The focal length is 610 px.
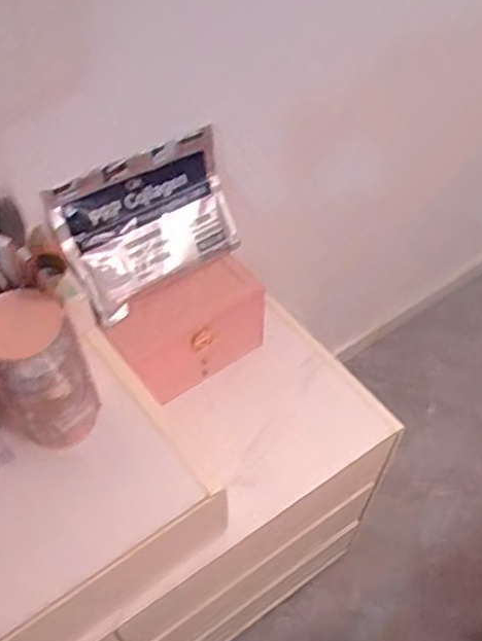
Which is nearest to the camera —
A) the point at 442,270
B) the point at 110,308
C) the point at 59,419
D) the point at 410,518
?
the point at 59,419

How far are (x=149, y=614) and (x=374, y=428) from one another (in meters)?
0.410

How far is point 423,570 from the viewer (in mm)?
1362

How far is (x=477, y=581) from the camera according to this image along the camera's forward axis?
137.3cm

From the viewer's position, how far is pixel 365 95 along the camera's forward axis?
1408 millimetres

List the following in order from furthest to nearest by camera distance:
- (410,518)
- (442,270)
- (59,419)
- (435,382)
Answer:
(442,270) → (435,382) → (410,518) → (59,419)

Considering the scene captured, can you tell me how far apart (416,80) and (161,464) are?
3.887 ft

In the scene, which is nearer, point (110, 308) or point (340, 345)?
point (110, 308)

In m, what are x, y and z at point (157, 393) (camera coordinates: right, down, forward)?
(-0.125, 0.109, 0.902)

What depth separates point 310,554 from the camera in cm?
113.5

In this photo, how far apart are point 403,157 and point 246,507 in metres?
1.104

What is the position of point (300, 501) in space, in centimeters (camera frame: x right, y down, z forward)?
(8.3, 25.2, 83.6)

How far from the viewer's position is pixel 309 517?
93.0cm

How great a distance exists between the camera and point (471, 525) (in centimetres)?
145.8

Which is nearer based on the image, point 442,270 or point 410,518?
point 410,518

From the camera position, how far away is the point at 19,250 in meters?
0.596

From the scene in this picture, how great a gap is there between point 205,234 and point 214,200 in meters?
0.055

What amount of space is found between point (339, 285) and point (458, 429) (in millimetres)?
485

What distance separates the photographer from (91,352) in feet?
2.654

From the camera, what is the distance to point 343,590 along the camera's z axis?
1.288 meters

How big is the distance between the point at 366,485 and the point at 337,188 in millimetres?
768

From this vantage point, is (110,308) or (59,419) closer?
(59,419)

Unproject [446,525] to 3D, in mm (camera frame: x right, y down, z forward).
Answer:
(492, 491, 1443)
